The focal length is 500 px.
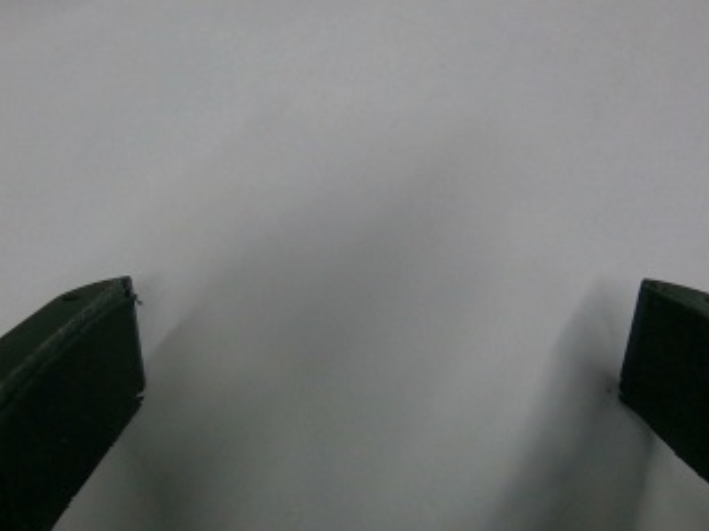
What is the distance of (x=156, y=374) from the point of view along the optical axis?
92 millimetres

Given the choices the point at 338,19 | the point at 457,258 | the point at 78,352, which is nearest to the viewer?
the point at 78,352

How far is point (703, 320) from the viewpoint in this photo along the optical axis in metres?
0.069

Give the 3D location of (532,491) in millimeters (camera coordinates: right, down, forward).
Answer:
(35, 44, 97)

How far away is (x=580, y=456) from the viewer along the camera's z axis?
0.328ft

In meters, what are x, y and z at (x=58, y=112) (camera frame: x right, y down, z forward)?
(-0.080, -0.041, 0.130)

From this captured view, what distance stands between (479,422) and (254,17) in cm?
12.8

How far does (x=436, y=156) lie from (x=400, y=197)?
0.016 meters

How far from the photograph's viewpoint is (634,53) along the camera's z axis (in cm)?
14.3

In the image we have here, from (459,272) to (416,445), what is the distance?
39mm

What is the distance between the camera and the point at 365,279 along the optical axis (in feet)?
0.371

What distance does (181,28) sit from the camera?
0.143 metres

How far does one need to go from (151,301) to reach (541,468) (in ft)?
0.278

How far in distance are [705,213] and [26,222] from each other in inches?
6.50

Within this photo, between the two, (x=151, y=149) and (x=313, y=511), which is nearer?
(x=313, y=511)

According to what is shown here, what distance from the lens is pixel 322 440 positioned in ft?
0.326

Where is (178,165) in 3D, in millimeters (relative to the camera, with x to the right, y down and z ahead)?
(-45, -25, 124)

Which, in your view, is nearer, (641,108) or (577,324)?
(577,324)

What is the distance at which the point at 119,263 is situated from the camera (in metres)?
0.100

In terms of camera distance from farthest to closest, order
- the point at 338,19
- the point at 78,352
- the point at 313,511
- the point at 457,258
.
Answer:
1. the point at 338,19
2. the point at 457,258
3. the point at 313,511
4. the point at 78,352

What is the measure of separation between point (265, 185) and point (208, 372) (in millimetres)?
47

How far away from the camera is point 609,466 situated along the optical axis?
0.098 meters
